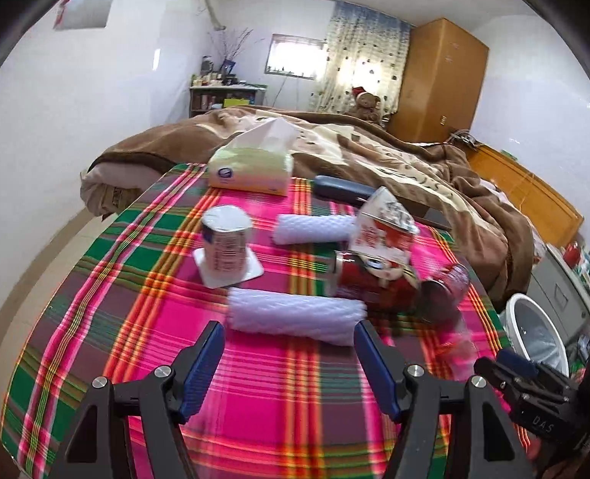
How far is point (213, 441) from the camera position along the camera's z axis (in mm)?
101

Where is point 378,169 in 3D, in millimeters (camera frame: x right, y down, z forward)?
(313, -269, 829)

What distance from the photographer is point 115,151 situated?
0.490 meters

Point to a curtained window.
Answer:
(363, 75)

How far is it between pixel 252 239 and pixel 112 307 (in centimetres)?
17.6

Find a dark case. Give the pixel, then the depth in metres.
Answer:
(340, 188), 0.402 metres

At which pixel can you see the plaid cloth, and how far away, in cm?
(286, 388), 14.7 cm

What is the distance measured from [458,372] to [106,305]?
0.353 metres

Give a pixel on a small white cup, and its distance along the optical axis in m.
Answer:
[225, 243], 0.194 m

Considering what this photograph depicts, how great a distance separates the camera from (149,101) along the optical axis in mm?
1302

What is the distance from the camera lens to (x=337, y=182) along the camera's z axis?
1.355ft

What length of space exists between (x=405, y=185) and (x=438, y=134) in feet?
5.162

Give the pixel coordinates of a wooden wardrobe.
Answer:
[439,79]

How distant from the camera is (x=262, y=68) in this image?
2096 mm

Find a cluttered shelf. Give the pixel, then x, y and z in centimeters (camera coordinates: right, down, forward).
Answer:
(221, 96), at (-74.5, -151.4, 204.6)

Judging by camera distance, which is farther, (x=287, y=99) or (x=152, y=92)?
(x=287, y=99)

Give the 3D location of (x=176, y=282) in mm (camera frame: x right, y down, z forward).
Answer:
(-114, 40, 203)

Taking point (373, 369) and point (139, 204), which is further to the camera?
point (139, 204)

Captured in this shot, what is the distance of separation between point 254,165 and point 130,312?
27.7cm

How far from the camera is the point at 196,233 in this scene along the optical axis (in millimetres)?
268

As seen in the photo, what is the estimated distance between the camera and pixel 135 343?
0.144 m

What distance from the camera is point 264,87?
2.213 m

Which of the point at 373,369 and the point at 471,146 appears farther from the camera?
the point at 471,146
